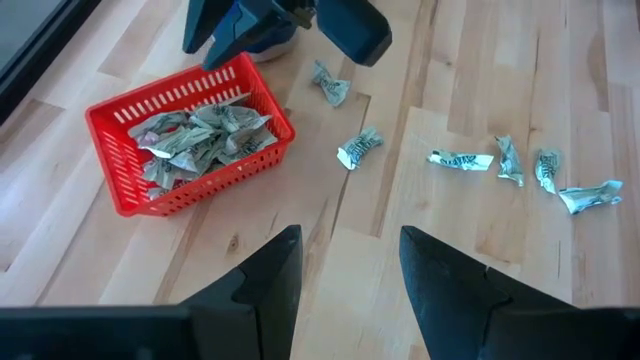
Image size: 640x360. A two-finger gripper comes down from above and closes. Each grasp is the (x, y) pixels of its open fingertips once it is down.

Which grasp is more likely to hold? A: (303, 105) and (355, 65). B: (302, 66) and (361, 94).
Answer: B

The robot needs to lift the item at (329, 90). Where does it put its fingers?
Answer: [[295, 76], [366, 93]]

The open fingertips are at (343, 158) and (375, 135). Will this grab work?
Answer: No

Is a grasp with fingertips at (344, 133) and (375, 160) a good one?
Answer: Yes

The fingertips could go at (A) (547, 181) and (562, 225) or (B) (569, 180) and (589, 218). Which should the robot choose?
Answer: B

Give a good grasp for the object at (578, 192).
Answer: [[554, 212], [625, 184]]

